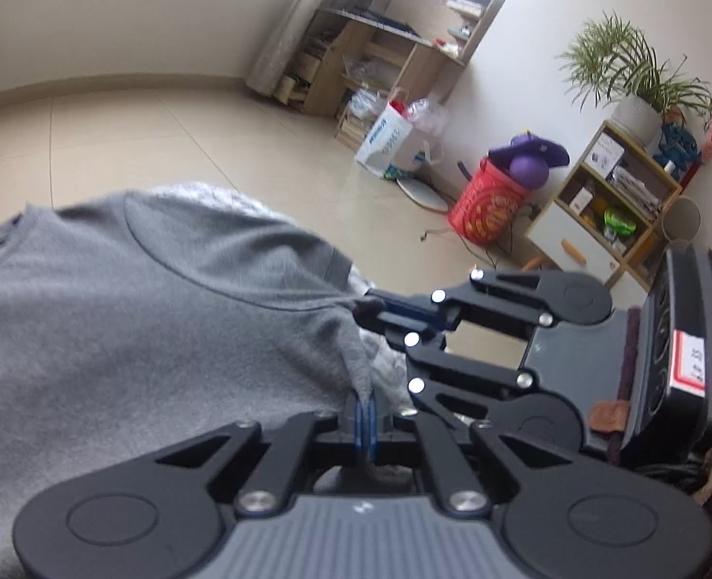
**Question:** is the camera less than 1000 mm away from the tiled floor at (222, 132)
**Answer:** no

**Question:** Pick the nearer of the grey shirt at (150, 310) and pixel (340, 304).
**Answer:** the grey shirt at (150, 310)

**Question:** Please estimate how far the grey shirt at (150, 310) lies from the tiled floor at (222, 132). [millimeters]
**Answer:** 1498 mm

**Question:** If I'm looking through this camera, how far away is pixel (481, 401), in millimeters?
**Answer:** 139 mm

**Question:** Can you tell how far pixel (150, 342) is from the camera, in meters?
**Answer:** 0.165 m

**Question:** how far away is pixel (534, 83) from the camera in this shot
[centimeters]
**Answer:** 133.8 cm

